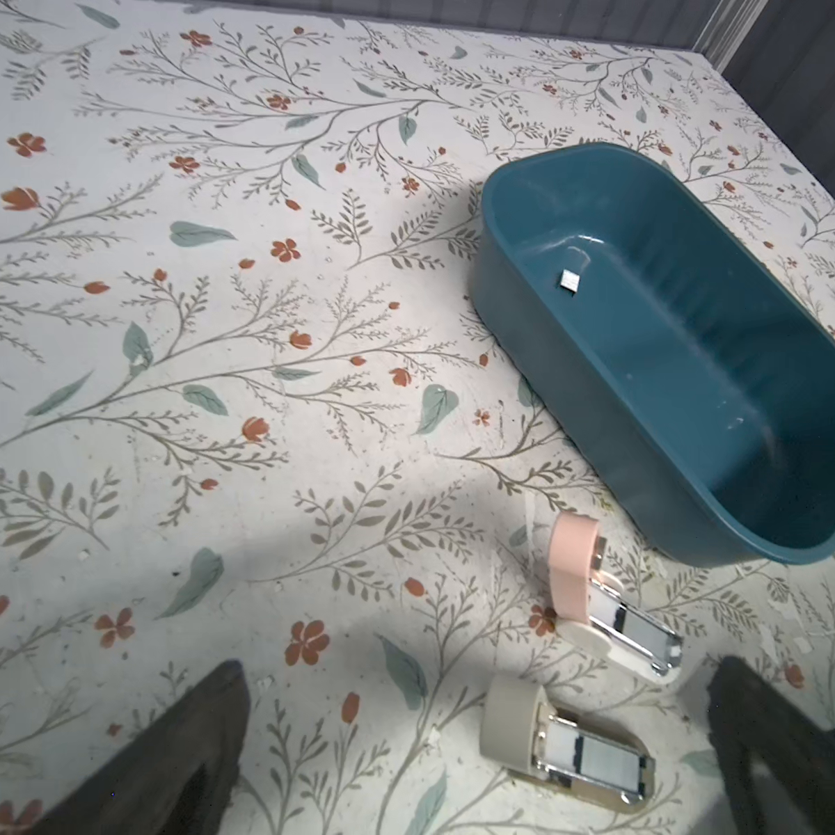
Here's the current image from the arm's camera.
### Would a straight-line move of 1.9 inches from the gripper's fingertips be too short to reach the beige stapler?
yes

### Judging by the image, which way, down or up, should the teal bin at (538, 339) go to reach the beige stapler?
down

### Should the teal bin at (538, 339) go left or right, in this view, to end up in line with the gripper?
left

